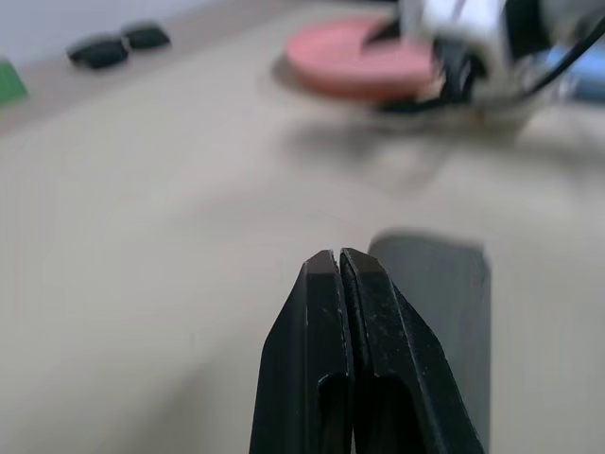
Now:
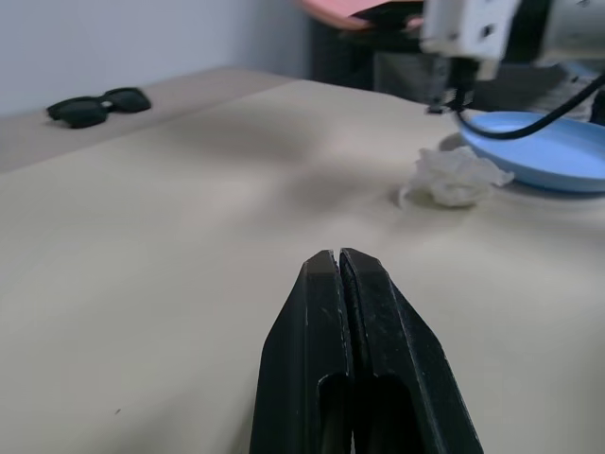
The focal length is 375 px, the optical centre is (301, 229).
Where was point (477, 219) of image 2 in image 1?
[530, 140]
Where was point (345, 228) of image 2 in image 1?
[389, 155]
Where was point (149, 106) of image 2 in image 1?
[167, 41]
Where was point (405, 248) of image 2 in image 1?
[453, 172]
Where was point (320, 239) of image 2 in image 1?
[364, 167]
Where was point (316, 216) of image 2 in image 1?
[357, 144]
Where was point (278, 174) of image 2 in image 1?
[312, 103]
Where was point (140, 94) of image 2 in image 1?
[157, 28]
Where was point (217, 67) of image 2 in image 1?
out of view
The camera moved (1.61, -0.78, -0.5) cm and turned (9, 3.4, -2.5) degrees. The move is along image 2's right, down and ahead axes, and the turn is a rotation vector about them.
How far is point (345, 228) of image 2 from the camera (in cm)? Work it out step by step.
Match in image 1: (389, 155)
Lens distortion: small
With the camera's turn undone = (389, 155) rotated by (-9, -3.4, 2.5) degrees = (366, 219)
Parallax in x = 366 - 345 = 21 px
Pixels from centre = 366 - 301 = 65 px
Depth = (focal length * move right - pixels from centre * move ahead) / parallax = (375 * 1.61 - 65 * (-0.5)) / 21 = (603.75 - (-32.5)) / 21 = 636.25 / 21 = 30.3 cm
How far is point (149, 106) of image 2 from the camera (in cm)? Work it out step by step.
Match in image 1: (167, 41)
Lens distortion: small
With the camera's turn undone = (167, 41) rotated by (-9, -3.4, 2.5) degrees = (158, 101)
Parallax in x = 158 - 149 = 9 px, too small to triangulate
Depth: about 55.7 cm
